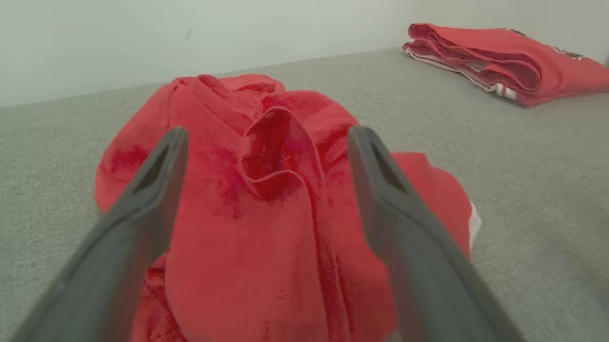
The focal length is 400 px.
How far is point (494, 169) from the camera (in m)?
0.289
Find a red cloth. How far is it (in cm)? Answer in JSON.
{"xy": [527, 70], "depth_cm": 37.3}
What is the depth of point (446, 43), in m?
0.451
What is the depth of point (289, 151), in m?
0.163
